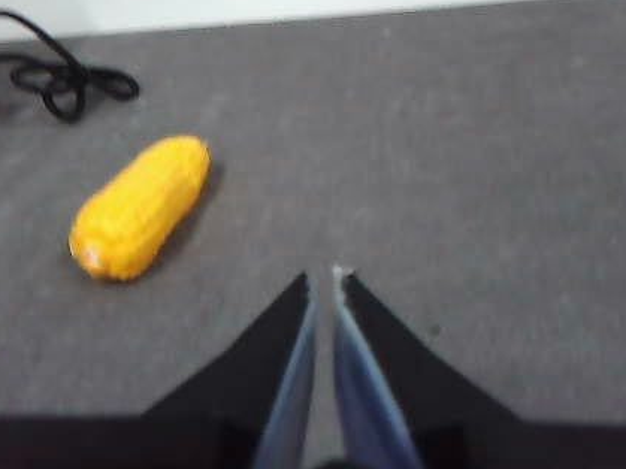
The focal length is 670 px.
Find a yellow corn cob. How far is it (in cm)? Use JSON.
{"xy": [121, 227], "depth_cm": 35.4}
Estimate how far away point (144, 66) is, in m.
0.675
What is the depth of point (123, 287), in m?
0.365
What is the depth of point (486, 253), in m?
0.366
